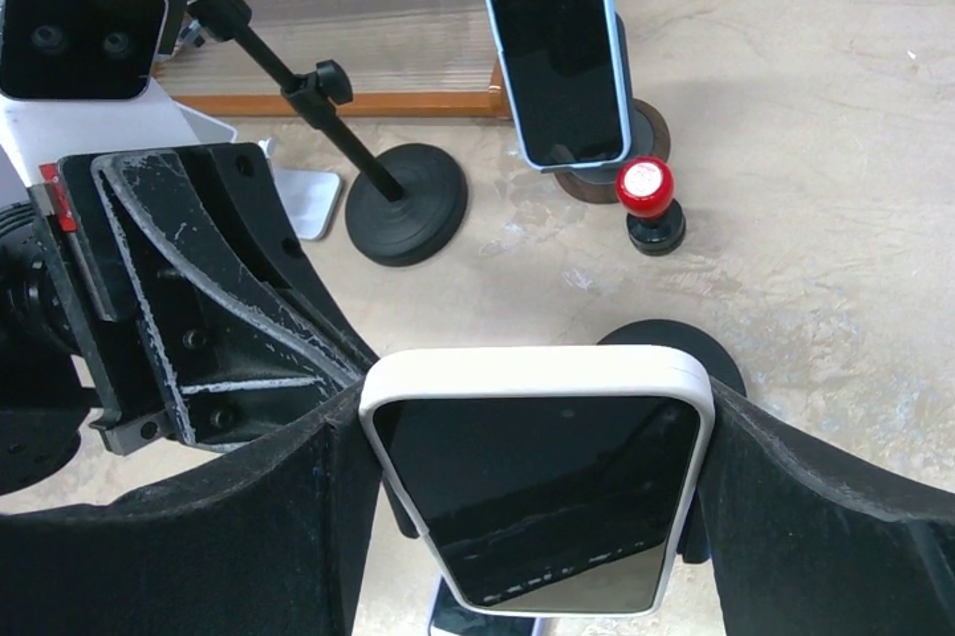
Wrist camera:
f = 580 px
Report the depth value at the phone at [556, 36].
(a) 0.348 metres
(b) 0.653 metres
(a) 0.348 metres

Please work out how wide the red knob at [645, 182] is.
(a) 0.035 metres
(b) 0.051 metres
(a) 0.035 metres

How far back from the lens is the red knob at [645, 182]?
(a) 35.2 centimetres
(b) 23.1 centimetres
(a) 35.2 centimetres

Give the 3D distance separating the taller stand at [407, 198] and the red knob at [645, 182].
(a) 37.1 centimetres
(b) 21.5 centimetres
(b) 21.5 centimetres

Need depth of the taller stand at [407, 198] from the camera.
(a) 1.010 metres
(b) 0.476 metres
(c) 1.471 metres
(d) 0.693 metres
(b) 0.476 metres

